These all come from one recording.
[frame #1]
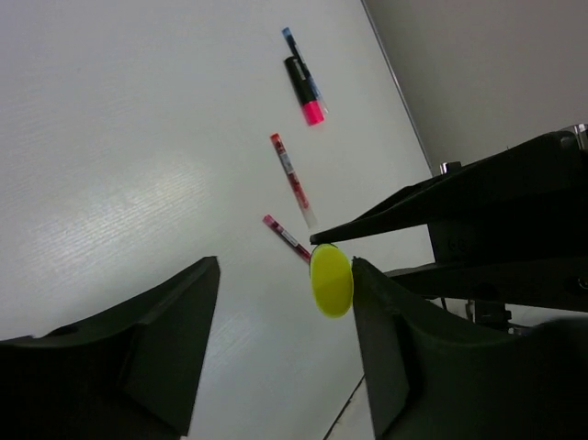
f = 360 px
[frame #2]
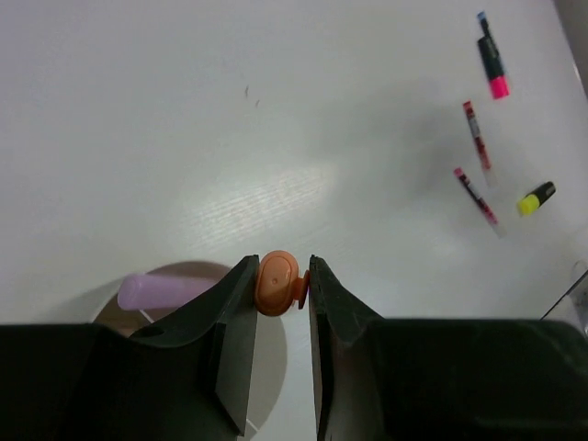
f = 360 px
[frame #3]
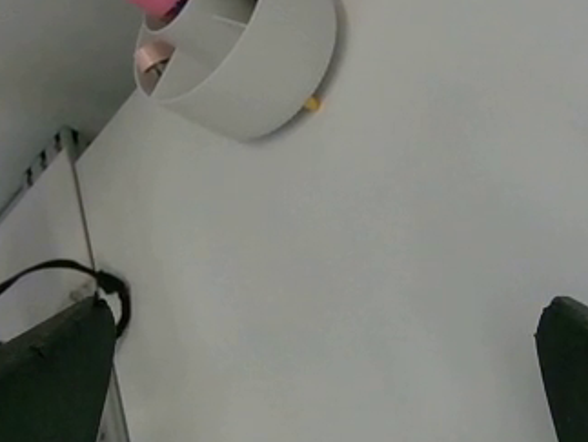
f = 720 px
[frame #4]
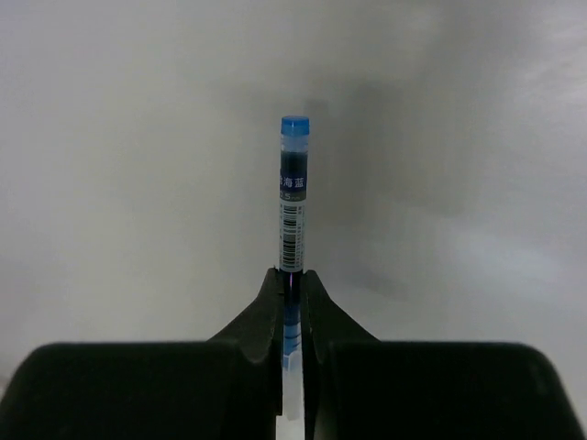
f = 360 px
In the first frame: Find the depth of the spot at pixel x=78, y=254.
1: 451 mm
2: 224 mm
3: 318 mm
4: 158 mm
3
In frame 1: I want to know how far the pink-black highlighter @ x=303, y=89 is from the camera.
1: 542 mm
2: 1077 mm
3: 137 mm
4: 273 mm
1
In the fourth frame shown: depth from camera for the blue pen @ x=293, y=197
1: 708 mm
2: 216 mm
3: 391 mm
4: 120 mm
4
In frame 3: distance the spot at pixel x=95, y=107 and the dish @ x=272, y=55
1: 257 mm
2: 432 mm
2
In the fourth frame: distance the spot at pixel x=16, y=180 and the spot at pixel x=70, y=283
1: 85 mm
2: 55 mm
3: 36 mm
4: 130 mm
1
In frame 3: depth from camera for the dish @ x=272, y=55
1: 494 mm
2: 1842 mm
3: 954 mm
1
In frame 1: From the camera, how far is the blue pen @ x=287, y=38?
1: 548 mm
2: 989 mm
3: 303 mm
1
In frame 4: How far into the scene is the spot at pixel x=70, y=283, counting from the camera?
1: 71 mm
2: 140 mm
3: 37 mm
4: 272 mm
4
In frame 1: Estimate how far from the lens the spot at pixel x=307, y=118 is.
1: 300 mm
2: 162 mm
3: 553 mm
3
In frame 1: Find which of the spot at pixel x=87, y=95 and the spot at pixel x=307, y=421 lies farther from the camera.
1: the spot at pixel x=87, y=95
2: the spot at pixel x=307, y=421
2
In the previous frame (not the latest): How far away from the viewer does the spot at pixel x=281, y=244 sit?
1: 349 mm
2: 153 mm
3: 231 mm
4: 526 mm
4
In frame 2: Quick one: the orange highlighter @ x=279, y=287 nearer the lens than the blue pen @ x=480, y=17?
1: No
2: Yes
2
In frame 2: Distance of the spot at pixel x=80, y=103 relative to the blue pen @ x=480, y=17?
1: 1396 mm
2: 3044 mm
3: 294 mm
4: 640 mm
4
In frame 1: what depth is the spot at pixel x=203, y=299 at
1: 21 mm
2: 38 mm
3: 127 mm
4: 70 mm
3
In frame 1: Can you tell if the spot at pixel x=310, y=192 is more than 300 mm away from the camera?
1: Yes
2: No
1
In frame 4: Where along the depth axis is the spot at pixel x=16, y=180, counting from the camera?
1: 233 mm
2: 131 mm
1
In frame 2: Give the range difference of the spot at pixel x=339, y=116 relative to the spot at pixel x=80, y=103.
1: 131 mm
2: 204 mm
1
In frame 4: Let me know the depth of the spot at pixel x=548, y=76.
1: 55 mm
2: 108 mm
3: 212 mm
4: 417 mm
2
